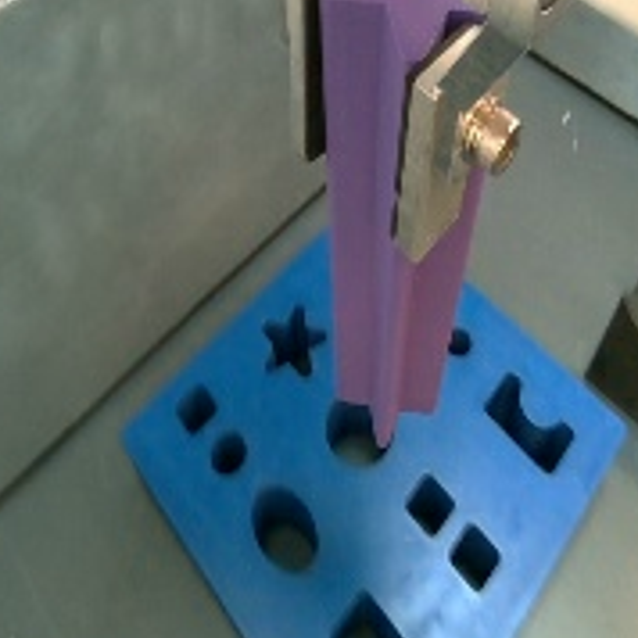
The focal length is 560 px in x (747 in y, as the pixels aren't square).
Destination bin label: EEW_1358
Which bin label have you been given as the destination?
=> Bin label EEW_1358
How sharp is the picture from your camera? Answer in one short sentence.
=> The picture is a little soft and low in detail, but the main shapes are still clear.
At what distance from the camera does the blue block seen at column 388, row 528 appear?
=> Approximately 32.3 centimeters.
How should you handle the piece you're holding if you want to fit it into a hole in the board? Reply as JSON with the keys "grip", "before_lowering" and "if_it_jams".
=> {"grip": "firm and steady", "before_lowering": "line its cross-section up with a hole of the same shape", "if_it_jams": "lift it, realign and try again rather than forcing it"}
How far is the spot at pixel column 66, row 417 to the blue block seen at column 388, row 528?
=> Approximately 23.8 centimeters.
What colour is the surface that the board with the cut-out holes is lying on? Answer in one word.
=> Grey
